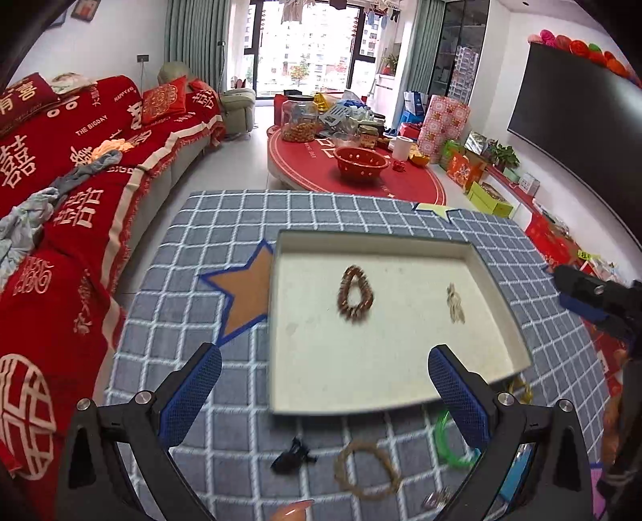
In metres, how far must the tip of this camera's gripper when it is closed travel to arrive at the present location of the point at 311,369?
0.100

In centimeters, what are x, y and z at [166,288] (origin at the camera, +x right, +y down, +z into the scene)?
(-19.0, 1.7, 25.6)

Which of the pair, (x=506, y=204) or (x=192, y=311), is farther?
(x=506, y=204)

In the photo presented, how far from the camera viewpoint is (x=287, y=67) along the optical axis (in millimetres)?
3140

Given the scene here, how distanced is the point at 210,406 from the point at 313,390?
0.310 feet

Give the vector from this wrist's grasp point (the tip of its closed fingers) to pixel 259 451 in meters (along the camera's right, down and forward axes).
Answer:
(-0.053, 0.110, 0.030)

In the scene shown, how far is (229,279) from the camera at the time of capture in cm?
27.8

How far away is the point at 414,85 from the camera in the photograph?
238.4 cm

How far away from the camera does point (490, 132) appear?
6.078 feet

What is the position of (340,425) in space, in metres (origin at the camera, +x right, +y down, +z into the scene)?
(0.014, 0.129, 0.184)

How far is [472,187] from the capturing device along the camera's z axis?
1.734 metres

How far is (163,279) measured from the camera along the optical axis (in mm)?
262

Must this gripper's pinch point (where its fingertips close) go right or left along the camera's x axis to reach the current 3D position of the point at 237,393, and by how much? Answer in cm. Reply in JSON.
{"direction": "left", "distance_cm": 7.7}

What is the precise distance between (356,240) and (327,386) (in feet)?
0.601

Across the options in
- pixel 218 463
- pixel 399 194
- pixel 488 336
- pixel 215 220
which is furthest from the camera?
pixel 399 194

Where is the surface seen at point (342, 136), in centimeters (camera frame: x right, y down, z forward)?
(8.9, -65.6, 104.2)

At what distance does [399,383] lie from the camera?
0.696 feet

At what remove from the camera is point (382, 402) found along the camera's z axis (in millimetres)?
198

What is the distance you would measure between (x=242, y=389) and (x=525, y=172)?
2542mm

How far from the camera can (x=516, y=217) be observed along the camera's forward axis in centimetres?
151.2

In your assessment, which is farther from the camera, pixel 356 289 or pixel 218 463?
pixel 356 289

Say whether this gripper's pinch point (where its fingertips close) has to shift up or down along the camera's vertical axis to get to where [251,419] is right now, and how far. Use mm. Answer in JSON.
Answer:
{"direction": "down", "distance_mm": 89}

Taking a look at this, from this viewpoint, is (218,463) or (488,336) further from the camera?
(488,336)

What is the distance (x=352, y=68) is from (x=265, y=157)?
3207 millimetres

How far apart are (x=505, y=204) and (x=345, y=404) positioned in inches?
81.13

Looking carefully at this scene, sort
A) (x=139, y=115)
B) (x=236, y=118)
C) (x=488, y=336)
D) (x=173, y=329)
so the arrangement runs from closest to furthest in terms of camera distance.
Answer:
(x=173, y=329) → (x=488, y=336) → (x=139, y=115) → (x=236, y=118)

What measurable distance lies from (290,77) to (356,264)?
458.9 cm
